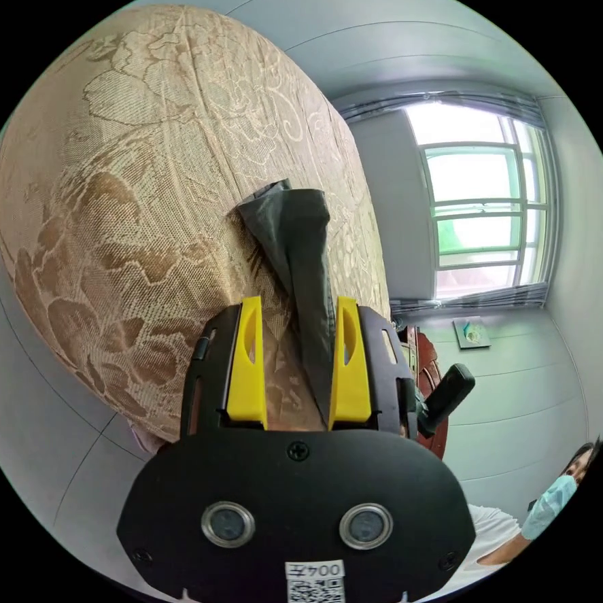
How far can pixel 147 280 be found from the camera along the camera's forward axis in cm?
10.4

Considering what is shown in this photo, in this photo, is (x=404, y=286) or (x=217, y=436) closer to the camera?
(x=217, y=436)

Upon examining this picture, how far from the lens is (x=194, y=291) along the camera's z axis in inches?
5.39

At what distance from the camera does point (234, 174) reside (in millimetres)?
181

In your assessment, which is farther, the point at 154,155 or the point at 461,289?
the point at 461,289

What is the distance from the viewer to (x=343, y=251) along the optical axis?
1.755 feet

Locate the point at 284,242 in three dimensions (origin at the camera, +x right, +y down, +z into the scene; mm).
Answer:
(-19, -68, 215)

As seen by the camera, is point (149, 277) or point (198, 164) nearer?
point (149, 277)

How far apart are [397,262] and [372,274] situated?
67.58 inches

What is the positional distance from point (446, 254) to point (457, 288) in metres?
0.65

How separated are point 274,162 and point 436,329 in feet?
10.31

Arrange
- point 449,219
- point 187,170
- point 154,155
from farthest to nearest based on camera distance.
point 449,219 → point 187,170 → point 154,155

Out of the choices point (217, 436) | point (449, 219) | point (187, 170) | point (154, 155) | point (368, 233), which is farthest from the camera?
point (449, 219)

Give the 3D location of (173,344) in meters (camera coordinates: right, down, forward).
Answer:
(-0.099, 0.033, 0.126)

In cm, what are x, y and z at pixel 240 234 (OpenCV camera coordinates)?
(-6.4, -7.1, 19.0)

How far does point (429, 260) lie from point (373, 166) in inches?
56.08

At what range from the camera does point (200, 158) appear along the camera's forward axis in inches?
5.43

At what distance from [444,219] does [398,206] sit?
682 mm

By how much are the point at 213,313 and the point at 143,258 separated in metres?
0.07

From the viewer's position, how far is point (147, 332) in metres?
0.11

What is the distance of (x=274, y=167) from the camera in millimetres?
260

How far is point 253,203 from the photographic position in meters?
0.18

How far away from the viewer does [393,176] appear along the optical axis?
1845 mm
